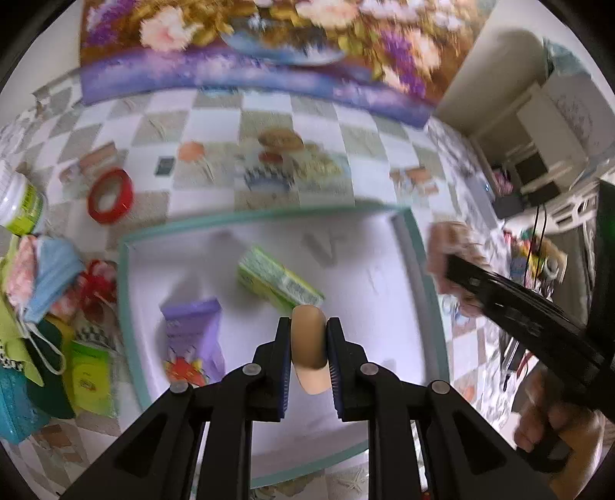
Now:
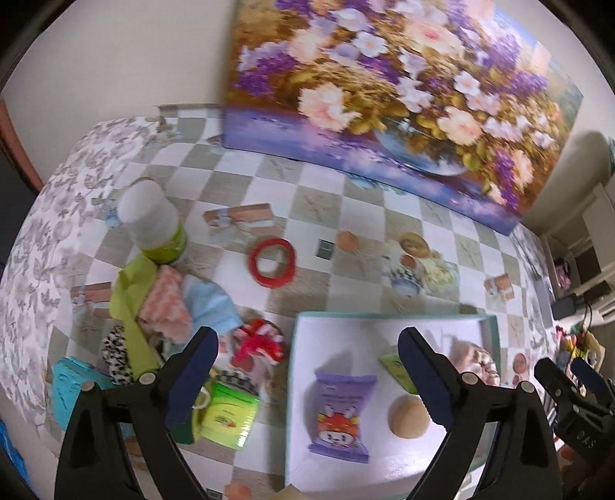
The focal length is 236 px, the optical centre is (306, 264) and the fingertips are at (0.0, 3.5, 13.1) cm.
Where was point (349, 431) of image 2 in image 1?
[195, 381]
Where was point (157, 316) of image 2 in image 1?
[13, 285]
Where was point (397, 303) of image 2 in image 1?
[255, 205]
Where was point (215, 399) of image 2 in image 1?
[74, 360]
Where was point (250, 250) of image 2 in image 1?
[90, 192]
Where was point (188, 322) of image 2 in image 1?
[32, 282]
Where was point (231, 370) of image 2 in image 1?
[87, 325]
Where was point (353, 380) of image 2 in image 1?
[195, 311]
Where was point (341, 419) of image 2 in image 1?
[184, 365]
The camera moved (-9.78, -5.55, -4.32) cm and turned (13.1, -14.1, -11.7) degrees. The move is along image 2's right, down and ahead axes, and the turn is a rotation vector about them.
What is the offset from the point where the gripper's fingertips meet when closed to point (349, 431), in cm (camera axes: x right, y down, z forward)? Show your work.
Match in image 1: (195, 381)
Lens distortion: too large to triangulate
Estimated depth ≈ 17.1 cm
Right of the camera ≈ 3.9 cm
Down from the camera ≈ 15.1 cm
Offset = (right, down, depth) - fingertips = (3.9, 15.1, 17.1) - (0.0, 3.5, 13.1) = (3.9, 11.6, 4.0) cm
Between the fingers? no
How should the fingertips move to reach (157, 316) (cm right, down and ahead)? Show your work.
Match in image 1: (13, 285)
Lens distortion: too large to triangulate
Estimated depth ≈ 17.9 cm
Right of the camera ≈ -13.5 cm
Down from the camera ≈ 4.7 cm
Offset = (right, down, depth) - fingertips = (-13.5, 4.7, 17.9) - (0.0, 3.5, 13.1) = (-13.5, 1.2, 4.8) cm
Between the fingers? no
